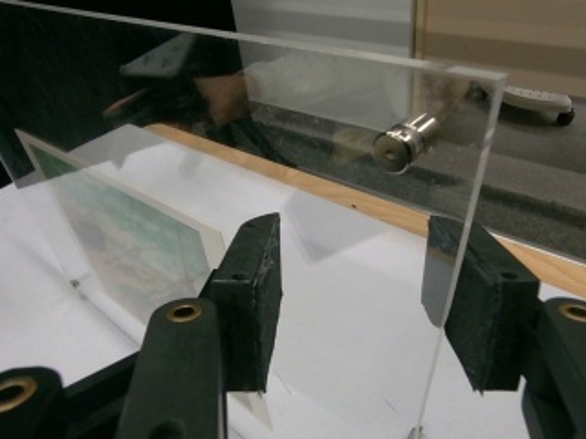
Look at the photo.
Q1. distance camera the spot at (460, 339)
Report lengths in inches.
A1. I'd estimate 3.4 in.

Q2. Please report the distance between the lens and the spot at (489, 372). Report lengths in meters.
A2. I'd estimate 0.076 m.

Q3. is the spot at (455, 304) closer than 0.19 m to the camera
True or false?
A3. true

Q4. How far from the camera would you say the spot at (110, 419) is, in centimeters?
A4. It's about 6.6 cm away.

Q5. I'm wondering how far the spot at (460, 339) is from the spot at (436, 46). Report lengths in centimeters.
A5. That's roughly 135.9 cm.

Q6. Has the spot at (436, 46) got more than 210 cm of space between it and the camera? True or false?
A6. false

